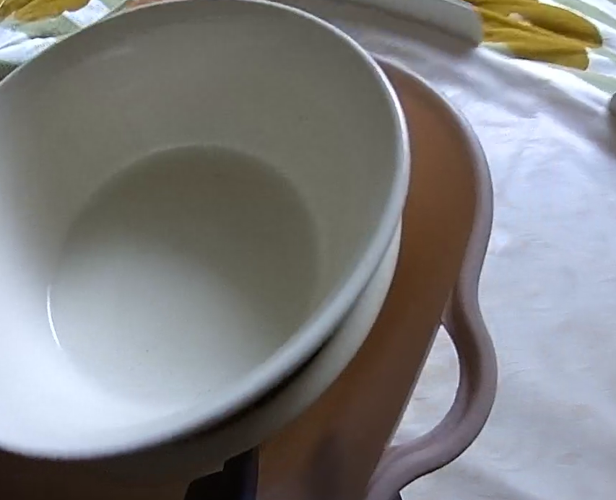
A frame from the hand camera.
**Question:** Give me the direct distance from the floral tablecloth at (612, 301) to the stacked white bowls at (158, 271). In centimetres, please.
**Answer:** Close to 21.9 centimetres.

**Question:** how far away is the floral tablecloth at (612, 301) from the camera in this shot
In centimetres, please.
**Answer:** Roughly 19.7 centimetres from the viewpoint.

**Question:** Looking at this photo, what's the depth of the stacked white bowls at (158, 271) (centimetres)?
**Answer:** The camera is 11.8 centimetres from the stacked white bowls at (158, 271).

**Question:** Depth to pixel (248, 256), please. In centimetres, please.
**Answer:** Close to 11.7 centimetres.

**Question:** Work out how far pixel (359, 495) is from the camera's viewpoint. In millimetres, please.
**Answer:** It's 74 millimetres away.

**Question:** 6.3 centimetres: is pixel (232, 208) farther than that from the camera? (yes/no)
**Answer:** Yes

